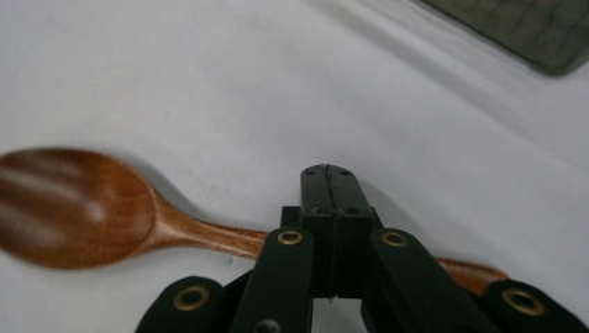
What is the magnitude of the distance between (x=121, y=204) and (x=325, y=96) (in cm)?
8.4

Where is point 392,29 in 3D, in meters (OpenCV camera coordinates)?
(0.043, -0.060, 0.131)

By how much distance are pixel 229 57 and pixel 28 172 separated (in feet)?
0.275

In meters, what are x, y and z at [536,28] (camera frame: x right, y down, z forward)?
(0.091, -0.052, 0.112)

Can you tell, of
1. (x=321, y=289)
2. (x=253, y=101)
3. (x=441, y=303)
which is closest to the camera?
(x=441, y=303)

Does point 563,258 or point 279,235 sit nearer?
point 279,235

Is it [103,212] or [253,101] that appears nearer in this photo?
[103,212]

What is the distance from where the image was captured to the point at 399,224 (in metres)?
0.105

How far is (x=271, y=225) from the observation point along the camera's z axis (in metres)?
0.102

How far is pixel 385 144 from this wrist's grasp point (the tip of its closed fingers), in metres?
0.031

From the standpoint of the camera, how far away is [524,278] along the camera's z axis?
0.320 ft

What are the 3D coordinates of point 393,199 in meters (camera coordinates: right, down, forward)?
(0.036, 0.011, 0.108)

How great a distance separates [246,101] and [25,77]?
0.331 feet

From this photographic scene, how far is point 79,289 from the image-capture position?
102 millimetres

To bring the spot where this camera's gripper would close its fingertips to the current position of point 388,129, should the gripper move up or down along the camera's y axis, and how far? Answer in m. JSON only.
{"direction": "up", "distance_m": 0.023}

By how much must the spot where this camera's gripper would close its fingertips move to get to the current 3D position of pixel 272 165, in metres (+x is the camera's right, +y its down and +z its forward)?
(-0.017, -0.009, 0.002)

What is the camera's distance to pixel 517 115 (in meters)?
0.115

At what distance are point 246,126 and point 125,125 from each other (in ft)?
0.164

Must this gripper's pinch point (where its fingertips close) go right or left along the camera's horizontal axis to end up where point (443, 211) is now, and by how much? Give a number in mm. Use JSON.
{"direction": "right", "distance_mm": 44}

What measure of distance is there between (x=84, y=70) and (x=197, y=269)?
0.105 meters

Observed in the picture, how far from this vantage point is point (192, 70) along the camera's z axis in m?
0.129

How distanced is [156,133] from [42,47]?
0.246 feet

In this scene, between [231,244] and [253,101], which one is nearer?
[231,244]

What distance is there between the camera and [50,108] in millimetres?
127

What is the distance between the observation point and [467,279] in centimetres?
8.6

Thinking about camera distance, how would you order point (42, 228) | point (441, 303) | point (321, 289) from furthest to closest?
point (42, 228), point (321, 289), point (441, 303)

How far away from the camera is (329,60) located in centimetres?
12.7
